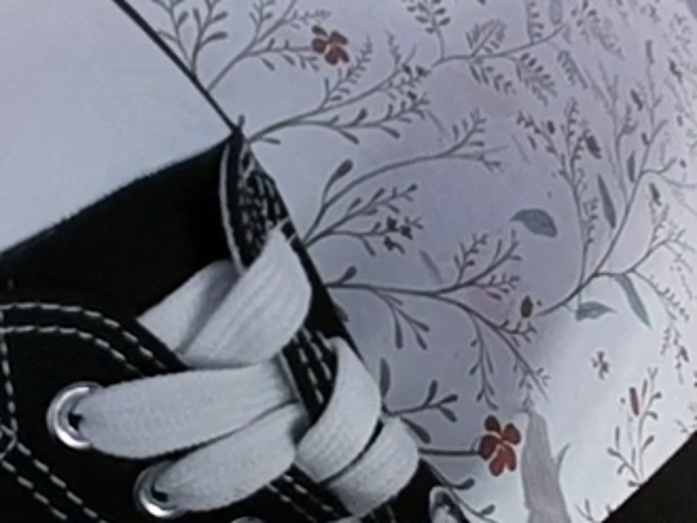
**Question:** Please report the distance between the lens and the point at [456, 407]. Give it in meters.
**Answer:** 0.188 meters.

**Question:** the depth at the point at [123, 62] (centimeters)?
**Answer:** 10.3 centimeters.

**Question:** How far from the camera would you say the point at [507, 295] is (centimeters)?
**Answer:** 21.9 centimeters.

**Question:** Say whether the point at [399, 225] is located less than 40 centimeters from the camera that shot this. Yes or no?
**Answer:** Yes.

